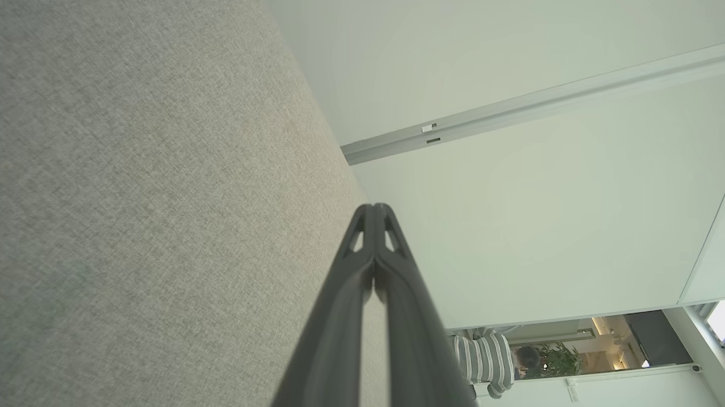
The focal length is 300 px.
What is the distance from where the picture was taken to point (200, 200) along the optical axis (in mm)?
186

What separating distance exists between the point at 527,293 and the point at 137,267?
52.56 inches

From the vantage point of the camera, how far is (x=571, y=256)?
1023 mm

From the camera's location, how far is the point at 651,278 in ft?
3.478

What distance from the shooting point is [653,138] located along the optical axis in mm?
715

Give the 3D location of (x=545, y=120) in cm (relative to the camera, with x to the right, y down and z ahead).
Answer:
(44.2, -20.1, 71.0)

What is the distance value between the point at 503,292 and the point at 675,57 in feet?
2.981

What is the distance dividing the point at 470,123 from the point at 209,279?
27.38 inches

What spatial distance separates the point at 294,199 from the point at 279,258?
62 millimetres

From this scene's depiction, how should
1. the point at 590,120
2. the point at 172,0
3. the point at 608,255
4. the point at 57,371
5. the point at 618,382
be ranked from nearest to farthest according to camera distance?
the point at 57,371
the point at 172,0
the point at 590,120
the point at 608,255
the point at 618,382

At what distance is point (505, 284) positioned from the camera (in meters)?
1.156

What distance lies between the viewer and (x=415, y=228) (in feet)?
3.238

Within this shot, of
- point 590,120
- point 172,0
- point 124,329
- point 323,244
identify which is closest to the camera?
point 124,329

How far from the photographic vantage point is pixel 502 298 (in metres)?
1.228

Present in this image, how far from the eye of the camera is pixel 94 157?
0.136m

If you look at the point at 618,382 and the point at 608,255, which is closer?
the point at 608,255

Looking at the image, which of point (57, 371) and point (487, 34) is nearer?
point (57, 371)

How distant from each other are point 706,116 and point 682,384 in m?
3.588

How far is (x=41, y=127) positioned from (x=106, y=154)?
0.026 m

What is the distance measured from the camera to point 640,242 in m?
0.954

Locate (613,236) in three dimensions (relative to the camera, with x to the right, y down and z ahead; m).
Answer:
(0.812, 0.106, 0.944)

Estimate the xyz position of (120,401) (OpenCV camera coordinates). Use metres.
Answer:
(-0.109, 0.090, 0.132)

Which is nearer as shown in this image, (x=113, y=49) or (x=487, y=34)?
(x=113, y=49)
